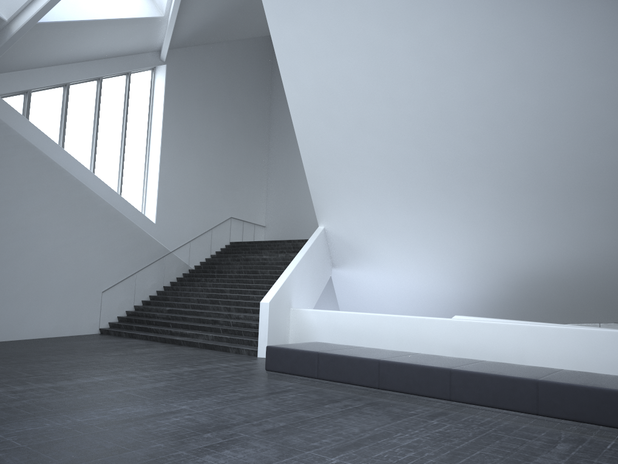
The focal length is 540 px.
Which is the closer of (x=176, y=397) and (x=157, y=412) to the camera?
(x=157, y=412)

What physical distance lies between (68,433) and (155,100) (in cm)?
1602

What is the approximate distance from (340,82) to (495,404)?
27.3 feet

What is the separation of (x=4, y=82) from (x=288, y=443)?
40.9 feet

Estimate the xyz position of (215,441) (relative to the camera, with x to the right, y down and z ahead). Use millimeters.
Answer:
(-961, 2143, 5517)

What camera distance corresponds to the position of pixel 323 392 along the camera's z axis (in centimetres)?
844

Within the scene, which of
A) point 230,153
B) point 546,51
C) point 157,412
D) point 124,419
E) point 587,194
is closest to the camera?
point 124,419

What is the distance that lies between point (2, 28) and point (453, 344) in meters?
11.8

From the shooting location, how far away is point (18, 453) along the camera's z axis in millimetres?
4883

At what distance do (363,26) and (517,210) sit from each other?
5.39 m

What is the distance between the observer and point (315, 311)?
13726 mm

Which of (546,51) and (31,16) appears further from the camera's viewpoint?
(31,16)

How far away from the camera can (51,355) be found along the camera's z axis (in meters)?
11.3

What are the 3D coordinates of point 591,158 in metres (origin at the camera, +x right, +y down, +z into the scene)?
(5.40, -1.41, 10.29)

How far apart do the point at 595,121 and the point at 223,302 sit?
11.1 meters

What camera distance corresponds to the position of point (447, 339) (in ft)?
37.7

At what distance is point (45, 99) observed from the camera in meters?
15.5

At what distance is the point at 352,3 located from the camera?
36.0 feet

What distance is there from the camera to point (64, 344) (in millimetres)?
13319

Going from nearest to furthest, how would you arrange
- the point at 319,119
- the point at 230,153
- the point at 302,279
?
1. the point at 319,119
2. the point at 302,279
3. the point at 230,153

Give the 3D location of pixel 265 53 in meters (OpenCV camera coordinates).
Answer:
(-2.19, -8.99, 27.16)

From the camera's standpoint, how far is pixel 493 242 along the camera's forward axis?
13673 mm
